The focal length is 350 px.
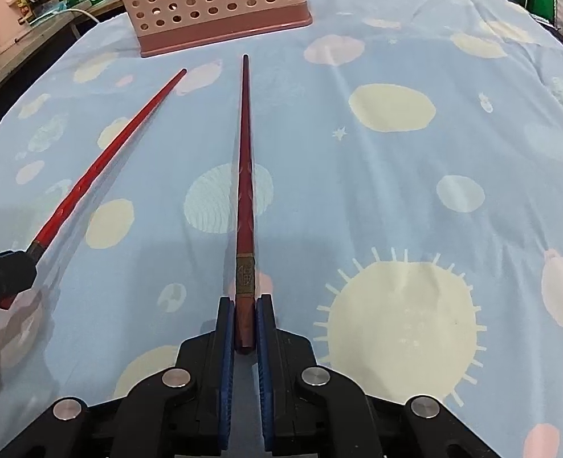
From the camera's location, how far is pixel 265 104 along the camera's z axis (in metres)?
0.219

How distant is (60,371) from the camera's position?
12.9 centimetres

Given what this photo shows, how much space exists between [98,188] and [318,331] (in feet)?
0.529

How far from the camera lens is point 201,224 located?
16.8 cm

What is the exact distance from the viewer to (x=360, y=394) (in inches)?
2.79

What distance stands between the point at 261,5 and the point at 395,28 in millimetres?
127

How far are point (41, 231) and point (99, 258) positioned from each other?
0.114 feet

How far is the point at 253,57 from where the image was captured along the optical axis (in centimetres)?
26.6

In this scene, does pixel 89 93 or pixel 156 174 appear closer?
pixel 156 174

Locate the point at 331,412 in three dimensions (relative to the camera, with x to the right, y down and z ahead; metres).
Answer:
(0.011, 0.038, 0.066)

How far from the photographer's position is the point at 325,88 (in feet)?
0.721

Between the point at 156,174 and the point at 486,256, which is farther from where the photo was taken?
the point at 156,174

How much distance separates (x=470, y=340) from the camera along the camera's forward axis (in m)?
0.114

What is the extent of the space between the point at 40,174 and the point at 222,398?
24.8 cm

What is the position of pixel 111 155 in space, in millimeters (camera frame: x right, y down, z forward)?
(-110, -48, 208)

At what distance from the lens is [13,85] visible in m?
0.462

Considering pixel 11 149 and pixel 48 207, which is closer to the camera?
pixel 48 207

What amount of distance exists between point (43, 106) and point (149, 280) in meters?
0.295

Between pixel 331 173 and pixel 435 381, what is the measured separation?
10.8cm

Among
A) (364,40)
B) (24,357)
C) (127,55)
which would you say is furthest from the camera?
(127,55)

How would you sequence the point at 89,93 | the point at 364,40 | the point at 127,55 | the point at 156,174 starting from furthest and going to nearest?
1. the point at 127,55
2. the point at 89,93
3. the point at 364,40
4. the point at 156,174

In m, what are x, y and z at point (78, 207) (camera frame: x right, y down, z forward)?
(-0.126, -0.013, 0.194)

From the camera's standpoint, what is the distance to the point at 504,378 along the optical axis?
0.102 meters
